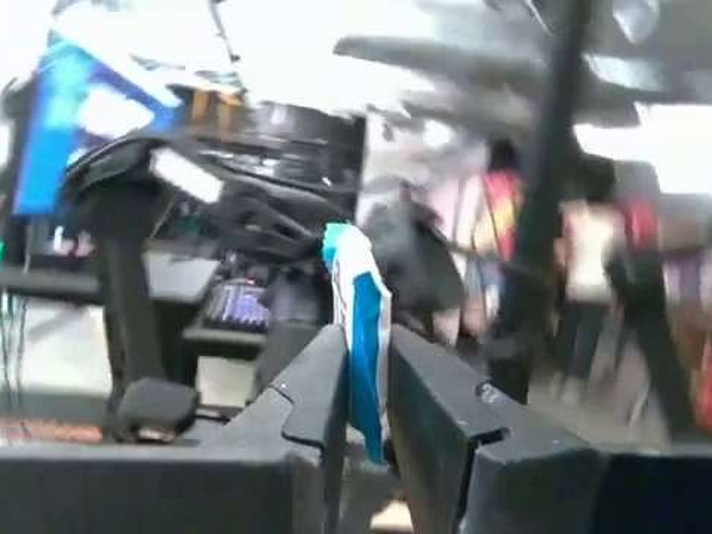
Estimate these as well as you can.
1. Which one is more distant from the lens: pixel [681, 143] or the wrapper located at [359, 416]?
It would be pixel [681, 143].
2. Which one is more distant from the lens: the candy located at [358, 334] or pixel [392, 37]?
It would be pixel [392, 37].
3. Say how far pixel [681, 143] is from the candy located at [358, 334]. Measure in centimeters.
It's about 367.3 cm.
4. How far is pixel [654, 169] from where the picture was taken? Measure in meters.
Roughly 3.101 m.
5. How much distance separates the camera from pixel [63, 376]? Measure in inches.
111.8 in.
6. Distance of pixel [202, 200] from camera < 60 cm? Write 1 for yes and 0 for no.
1
